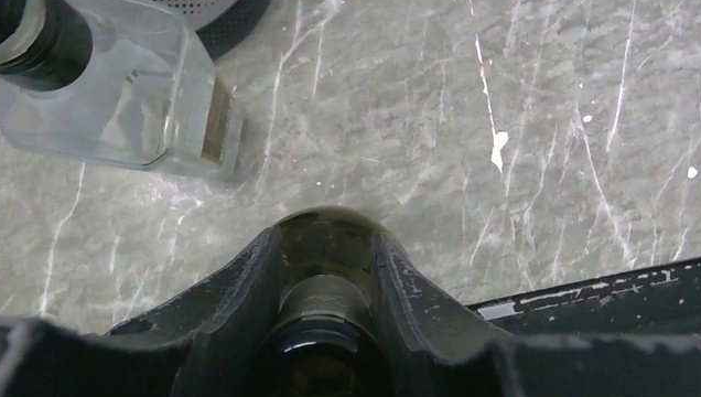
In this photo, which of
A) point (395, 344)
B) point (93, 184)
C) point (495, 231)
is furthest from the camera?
point (495, 231)

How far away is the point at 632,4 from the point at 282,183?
13.30 inches

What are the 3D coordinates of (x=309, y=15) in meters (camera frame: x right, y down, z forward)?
(-0.033, -0.146, 0.376)

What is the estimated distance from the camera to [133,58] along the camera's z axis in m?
0.167

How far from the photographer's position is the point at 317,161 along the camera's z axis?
377 mm

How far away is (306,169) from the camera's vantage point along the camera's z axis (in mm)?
376

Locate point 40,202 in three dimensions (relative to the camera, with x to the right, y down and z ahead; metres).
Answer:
(-0.233, 0.003, 0.355)

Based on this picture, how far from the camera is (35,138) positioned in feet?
0.558

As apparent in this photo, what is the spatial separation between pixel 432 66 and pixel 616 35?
166mm

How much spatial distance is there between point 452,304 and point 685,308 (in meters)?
0.422

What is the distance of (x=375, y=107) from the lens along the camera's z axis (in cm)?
38.2

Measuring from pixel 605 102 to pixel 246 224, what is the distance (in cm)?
31.8

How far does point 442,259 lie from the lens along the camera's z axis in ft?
1.270

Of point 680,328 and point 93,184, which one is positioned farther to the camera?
point 680,328

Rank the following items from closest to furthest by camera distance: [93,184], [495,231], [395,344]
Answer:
[395,344] < [93,184] < [495,231]

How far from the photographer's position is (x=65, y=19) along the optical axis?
126 mm

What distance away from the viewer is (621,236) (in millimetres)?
403

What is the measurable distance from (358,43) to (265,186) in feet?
0.451

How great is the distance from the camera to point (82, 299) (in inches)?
14.12

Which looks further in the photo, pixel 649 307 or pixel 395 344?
pixel 649 307

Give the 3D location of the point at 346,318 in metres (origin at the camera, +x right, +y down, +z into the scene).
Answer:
(-0.001, 0.027, 0.108)

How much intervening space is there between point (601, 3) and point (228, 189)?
351 mm

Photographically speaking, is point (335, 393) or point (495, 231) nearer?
point (335, 393)
